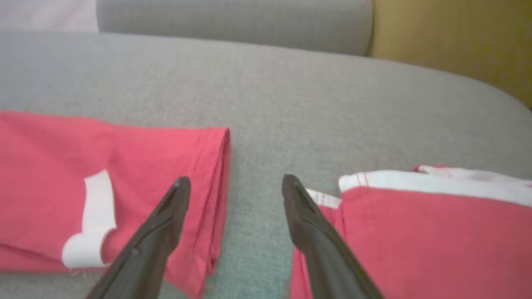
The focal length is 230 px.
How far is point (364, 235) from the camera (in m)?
0.136
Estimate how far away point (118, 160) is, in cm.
15.5
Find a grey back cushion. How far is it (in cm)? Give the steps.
Location: (233, 4)
Endpoints: (97, 16), (371, 16)
Size in the image = 371 - 97 = 274 px
Physical size ≈ 53.4 cm
Distance = focal length · physical size / size in the image = 230 · 53.4 / 274 = 44.8 cm
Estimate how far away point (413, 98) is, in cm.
23.9
